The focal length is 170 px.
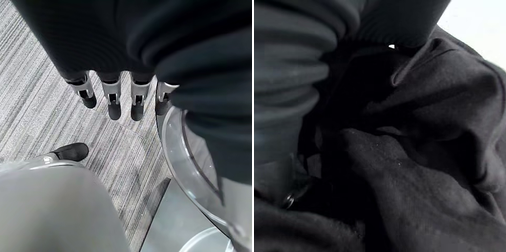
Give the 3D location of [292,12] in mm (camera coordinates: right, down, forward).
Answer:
(-28, -36, 52)

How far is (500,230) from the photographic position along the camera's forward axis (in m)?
0.08

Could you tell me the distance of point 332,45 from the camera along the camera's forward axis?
2.71 inches

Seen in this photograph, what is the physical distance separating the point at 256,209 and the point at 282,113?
0.04 meters

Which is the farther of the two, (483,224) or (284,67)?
(483,224)

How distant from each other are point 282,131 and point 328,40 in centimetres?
4.4

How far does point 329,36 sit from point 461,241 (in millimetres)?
100

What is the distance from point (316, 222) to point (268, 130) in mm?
46

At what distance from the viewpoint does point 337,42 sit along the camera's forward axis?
81mm

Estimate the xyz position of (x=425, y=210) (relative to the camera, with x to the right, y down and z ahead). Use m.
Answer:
(0.020, 0.039, 0.077)

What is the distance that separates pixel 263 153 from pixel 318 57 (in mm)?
51

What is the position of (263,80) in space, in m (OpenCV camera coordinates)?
(-0.043, -0.016, 0.056)

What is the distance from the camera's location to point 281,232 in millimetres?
63

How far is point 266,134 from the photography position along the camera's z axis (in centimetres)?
6.8

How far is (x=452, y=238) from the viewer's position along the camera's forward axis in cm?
7.2

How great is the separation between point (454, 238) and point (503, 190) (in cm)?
9.5

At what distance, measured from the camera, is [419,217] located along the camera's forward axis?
7.4cm

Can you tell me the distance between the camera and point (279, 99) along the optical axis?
0.210 feet

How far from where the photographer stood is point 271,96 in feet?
0.20

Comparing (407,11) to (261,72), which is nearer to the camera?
(261,72)
